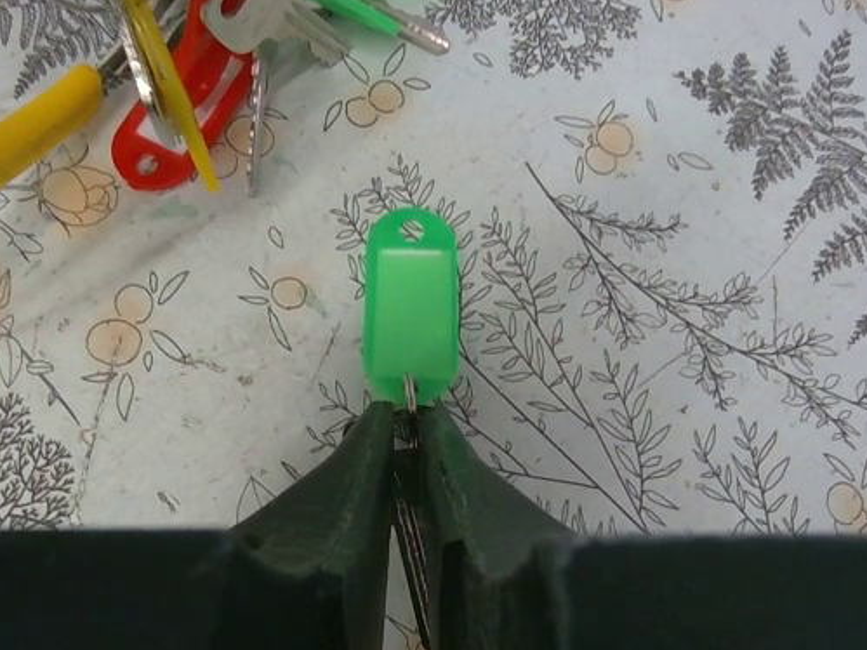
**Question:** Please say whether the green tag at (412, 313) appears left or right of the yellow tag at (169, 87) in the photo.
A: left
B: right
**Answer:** B

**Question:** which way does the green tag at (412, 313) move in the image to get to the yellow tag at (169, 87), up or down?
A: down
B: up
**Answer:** B

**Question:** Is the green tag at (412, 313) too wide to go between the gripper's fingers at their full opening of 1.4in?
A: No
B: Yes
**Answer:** A

